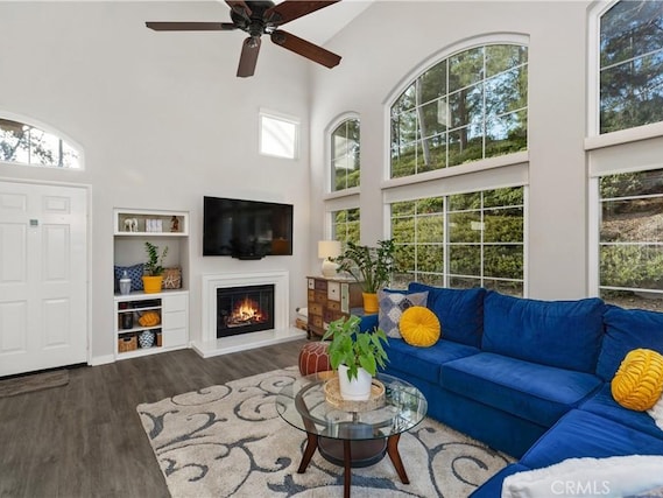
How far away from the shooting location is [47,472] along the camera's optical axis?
2.15m

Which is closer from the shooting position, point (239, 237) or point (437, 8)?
point (437, 8)

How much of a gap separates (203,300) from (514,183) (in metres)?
4.15

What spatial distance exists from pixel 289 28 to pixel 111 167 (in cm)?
334

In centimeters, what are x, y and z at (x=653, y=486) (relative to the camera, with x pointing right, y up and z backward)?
(86, -63, -90)

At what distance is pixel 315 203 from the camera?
591 centimetres

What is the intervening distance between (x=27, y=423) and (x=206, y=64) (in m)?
4.64

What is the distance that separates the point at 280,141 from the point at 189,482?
4947mm

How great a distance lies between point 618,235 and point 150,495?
12.3 ft

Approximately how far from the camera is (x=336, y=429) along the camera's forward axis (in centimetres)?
180

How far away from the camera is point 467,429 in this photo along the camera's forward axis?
246cm

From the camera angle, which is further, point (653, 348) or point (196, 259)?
point (196, 259)

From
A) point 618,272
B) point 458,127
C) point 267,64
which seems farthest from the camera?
point 267,64

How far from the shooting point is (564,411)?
1.96 meters

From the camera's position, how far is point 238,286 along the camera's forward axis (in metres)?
5.20

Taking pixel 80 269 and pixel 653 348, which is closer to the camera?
pixel 653 348

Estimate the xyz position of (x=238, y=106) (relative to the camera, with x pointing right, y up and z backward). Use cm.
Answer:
(-142, 217, -522)

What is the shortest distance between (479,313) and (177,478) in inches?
102

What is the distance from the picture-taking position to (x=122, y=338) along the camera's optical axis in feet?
14.6

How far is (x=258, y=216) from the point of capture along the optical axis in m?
5.22

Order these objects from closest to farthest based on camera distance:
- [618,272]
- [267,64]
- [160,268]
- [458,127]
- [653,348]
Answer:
1. [653,348]
2. [618,272]
3. [458,127]
4. [160,268]
5. [267,64]

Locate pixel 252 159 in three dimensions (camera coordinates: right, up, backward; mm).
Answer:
(-1241, 1407, -5355)

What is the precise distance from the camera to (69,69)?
13.1 feet
